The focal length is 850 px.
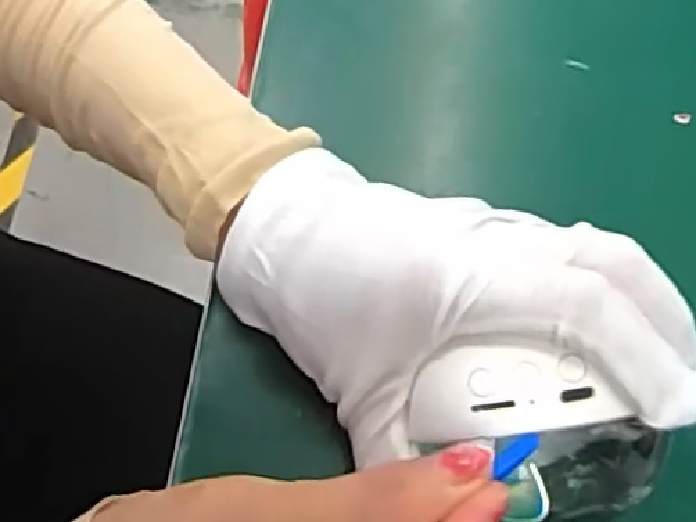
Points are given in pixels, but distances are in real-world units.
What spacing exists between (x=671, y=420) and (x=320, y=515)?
93 mm

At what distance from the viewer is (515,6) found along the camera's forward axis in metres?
0.365

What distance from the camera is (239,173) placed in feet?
0.877

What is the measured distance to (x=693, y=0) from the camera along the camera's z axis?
0.366 metres

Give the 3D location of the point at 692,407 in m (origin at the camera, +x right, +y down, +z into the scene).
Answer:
(0.089, 0.038, 0.220)

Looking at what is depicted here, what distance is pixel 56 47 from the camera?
29.4 centimetres

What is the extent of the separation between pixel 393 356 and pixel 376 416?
0.067ft

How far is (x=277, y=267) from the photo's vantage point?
0.257m

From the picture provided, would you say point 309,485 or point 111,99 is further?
point 111,99

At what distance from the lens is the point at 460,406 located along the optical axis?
23.1 centimetres

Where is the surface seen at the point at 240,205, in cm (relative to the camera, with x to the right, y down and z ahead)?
(-3.4, -1.7, 26.5)

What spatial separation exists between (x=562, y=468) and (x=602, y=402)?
0.067ft

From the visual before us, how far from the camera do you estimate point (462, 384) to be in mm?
232

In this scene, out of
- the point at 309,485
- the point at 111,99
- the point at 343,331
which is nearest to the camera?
the point at 309,485

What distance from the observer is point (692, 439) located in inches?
11.86

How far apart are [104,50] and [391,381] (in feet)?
0.503

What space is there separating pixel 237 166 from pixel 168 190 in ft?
0.087

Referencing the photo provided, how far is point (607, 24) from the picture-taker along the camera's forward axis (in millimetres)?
360

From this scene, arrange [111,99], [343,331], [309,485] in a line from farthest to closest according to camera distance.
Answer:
[111,99] > [343,331] > [309,485]

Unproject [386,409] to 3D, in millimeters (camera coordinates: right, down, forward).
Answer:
(11, 44, 248)

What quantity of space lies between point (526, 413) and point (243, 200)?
10.8 cm

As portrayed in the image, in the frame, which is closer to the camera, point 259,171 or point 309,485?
point 309,485
